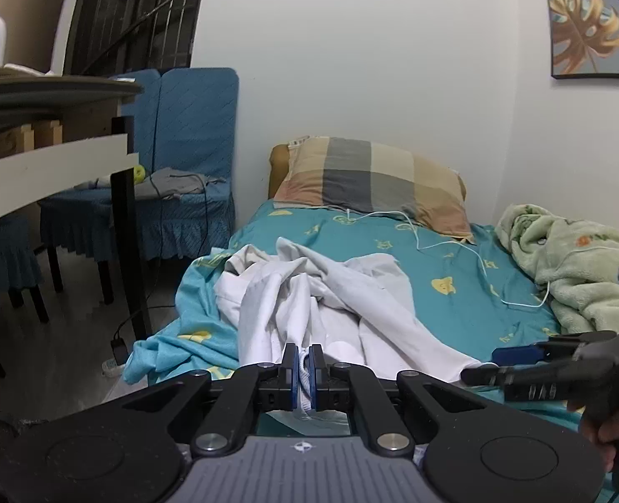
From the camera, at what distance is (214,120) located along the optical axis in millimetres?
1235

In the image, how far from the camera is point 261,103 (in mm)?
1260

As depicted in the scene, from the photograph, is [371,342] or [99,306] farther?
[99,306]

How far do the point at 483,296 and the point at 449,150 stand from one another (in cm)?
94.2

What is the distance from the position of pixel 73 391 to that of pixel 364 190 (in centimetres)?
115.0

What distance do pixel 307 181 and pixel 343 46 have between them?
0.684 metres

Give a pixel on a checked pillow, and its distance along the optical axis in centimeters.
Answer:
(376, 183), 108.7 centimeters

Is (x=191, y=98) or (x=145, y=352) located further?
(x=191, y=98)

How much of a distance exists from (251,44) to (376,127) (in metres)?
0.677

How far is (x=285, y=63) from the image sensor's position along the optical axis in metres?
1.186

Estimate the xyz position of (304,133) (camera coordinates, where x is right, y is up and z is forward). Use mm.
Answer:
(-19, 521, 1300)

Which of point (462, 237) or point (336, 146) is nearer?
point (462, 237)

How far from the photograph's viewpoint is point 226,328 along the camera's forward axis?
1.237ft

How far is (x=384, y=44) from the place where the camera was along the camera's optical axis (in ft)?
3.728

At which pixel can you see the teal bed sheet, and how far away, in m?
(458, 261), 0.784 m

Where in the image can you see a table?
(50, 125)

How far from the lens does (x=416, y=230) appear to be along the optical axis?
0.942 m

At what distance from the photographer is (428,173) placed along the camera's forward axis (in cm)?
114.9

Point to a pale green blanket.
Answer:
[571,261]

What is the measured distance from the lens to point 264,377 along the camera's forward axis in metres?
0.099

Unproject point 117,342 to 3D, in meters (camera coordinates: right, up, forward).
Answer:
(-0.564, -0.255, 0.755)

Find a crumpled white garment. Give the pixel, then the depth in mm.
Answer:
[325,294], 389 mm
